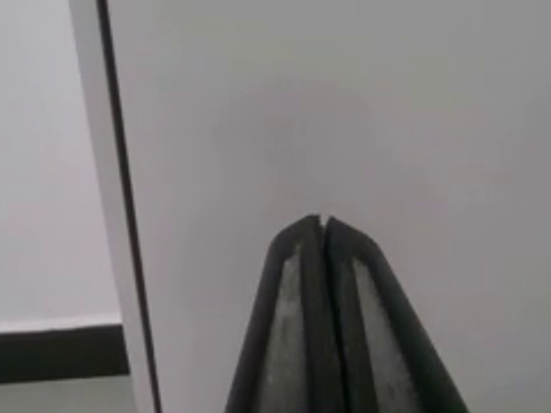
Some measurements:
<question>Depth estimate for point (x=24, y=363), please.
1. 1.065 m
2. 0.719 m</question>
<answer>2. 0.719 m</answer>
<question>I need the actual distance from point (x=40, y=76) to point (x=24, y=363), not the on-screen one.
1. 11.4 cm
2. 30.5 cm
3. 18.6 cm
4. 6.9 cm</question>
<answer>2. 30.5 cm</answer>
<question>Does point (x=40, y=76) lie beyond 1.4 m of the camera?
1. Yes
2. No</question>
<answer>2. No</answer>
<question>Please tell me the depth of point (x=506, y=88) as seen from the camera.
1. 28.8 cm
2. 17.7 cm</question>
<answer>1. 28.8 cm</answer>
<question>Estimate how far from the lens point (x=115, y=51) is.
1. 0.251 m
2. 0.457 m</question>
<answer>1. 0.251 m</answer>
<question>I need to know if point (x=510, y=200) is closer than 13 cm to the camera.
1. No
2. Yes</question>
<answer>1. No</answer>
